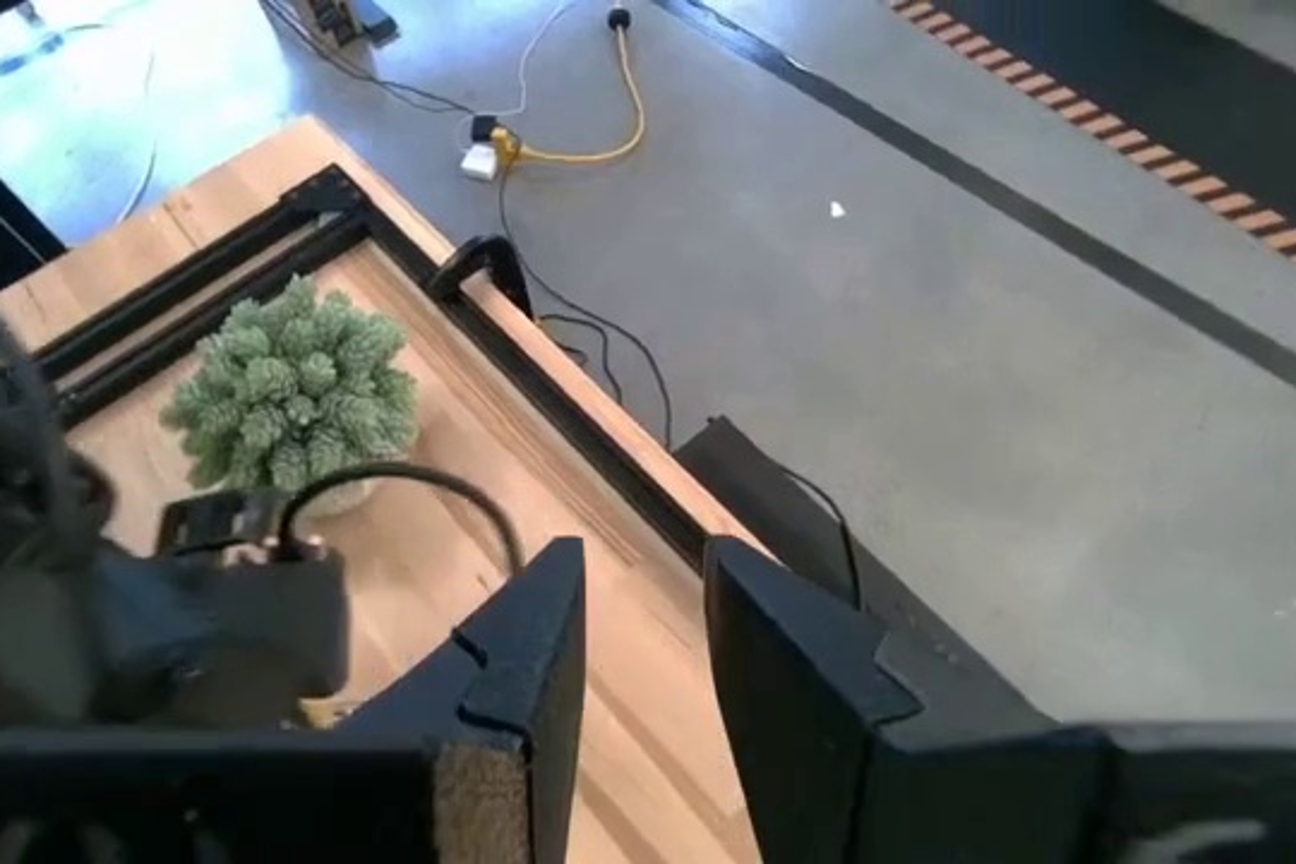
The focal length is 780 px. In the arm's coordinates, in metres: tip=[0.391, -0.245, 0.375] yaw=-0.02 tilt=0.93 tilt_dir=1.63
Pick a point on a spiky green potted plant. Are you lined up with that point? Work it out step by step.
Spiky green potted plant: at (289, 409)
Going straight down, the gripper lands at: (678, 833)
Gap right in the image ≈ -0.207 m
Gap up in the image ≈ 0.208 m
Image right, in the arm's axes = (cos(yaw), sin(yaw)) = (cos(-0.02), sin(-0.02)) = (1.000, -0.020)
Image up, in the arm's axes = (-sin(yaw), cos(yaw)) = (0.020, 1.000)
Move = gap right × image right + gap up × image up = -0.207 × (1.000, -0.020) + 0.208 × (0.020, 1.000) = (-0.203, 0.212) m
New position = tip + move = (0.391, -0.245) + (-0.203, 0.212) = (0.188, -0.033) m
Length of the move = √((-0.203)² + 0.212²) = 0.294 m
Lined up (within 0.02 m)? 0.294 ≥ 0.02, so no
